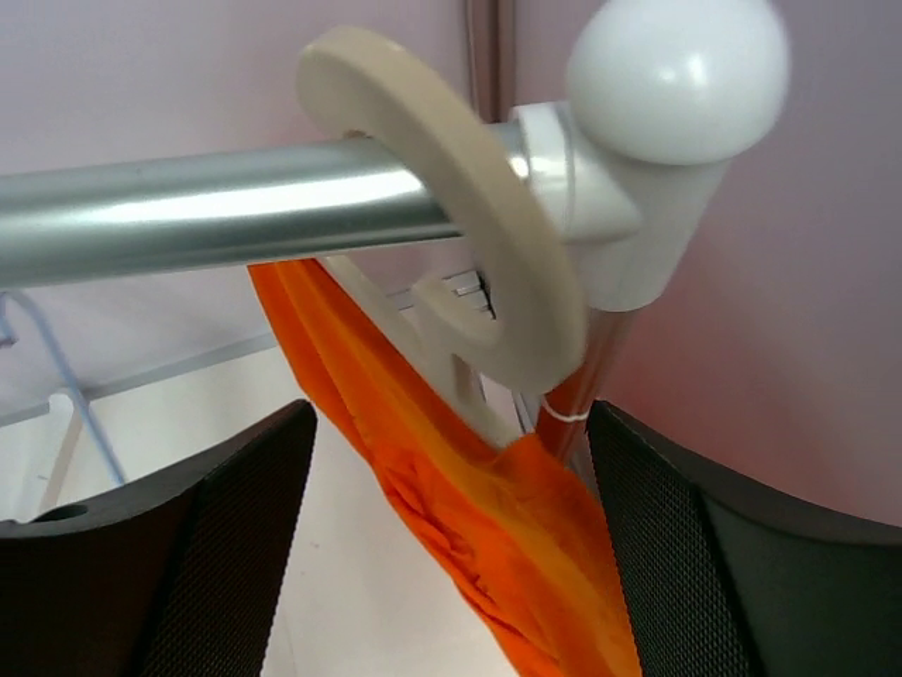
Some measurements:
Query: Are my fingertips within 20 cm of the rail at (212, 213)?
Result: Yep
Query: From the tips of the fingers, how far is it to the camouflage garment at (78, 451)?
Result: Camouflage garment not found
